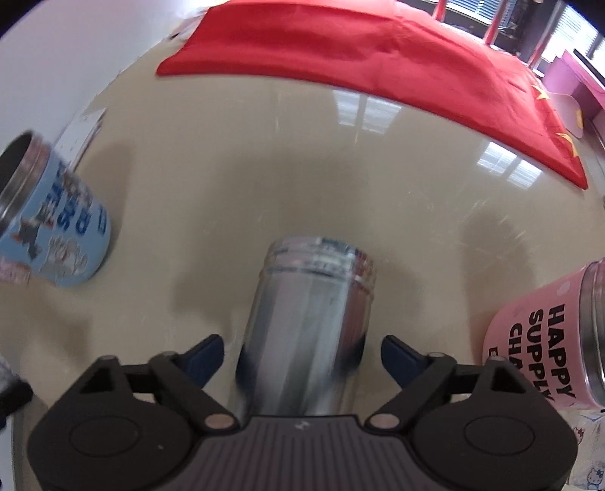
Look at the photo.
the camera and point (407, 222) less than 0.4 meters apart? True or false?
true
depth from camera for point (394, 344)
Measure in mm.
123 millimeters
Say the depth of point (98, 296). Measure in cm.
18 centimeters
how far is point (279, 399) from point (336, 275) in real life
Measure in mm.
53 millimeters
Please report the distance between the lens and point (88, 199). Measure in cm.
15 centimeters
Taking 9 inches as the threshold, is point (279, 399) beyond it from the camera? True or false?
false
